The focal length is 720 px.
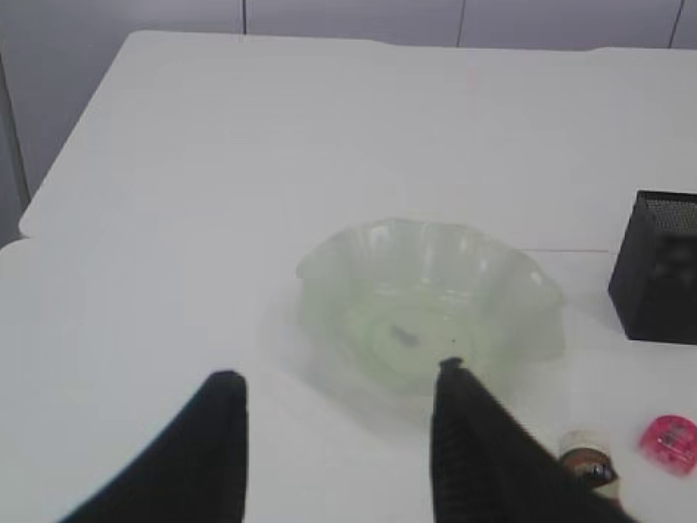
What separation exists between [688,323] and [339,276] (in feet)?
0.958

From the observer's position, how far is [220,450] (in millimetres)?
96

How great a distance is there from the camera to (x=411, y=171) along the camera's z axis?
83.5 centimetres

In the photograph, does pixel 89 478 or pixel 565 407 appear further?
pixel 565 407

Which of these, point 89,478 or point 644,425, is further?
point 644,425

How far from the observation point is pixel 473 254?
645 millimetres

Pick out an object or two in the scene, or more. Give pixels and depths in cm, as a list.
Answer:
- plate [341,262]: 62.0 cm

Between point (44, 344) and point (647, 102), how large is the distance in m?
0.853

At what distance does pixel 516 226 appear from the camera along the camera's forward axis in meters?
0.760

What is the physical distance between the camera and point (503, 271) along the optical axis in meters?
0.631

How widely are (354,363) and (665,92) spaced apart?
74.0 centimetres

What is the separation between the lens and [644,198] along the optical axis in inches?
23.96

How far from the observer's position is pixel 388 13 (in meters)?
1.137

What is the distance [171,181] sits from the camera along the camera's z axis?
2.571ft

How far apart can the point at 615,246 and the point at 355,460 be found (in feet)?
1.250

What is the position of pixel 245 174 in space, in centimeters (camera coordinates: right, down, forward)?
(-11.6, -9.8, 80.8)

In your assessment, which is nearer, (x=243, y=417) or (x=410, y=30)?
(x=243, y=417)

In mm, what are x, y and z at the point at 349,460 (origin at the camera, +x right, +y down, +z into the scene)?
(1, 137, 506)
